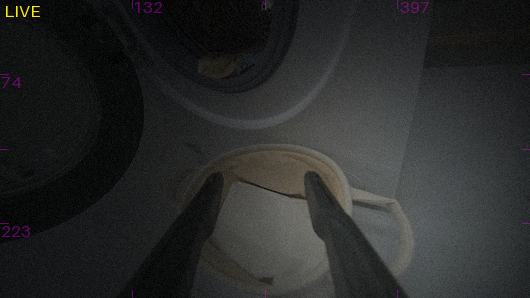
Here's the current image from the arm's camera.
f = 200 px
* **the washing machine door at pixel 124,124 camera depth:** 45 centimeters
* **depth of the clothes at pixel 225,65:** 44 centimeters
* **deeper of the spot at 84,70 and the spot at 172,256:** The spot at 84,70
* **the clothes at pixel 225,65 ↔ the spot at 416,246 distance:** 54 centimeters
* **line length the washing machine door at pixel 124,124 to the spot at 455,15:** 118 centimeters
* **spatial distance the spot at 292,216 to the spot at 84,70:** 49 centimeters
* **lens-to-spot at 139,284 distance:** 5 centimeters
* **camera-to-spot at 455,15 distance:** 74 centimeters
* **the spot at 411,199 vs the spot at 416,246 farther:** The spot at 411,199
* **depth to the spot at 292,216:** 44 centimeters
